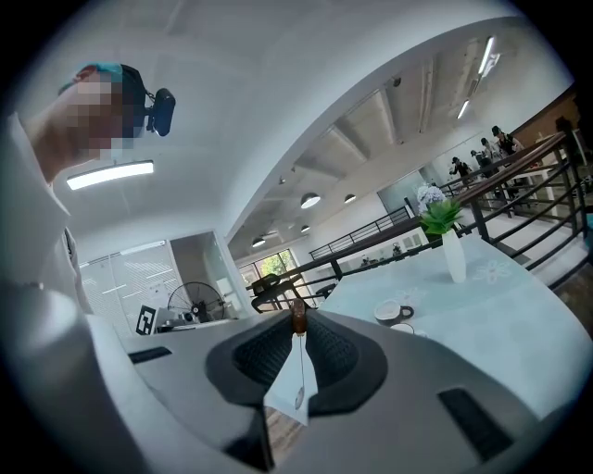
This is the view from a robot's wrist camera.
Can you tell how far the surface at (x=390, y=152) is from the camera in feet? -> 15.9
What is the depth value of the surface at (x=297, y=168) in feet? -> 14.0
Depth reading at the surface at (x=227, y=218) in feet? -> 8.6
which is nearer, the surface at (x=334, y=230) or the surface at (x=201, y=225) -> surface at (x=201, y=225)
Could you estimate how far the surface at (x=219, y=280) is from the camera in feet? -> 10.1
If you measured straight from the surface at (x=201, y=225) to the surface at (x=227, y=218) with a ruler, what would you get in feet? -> 1.9
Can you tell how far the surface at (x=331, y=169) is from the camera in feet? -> 17.6
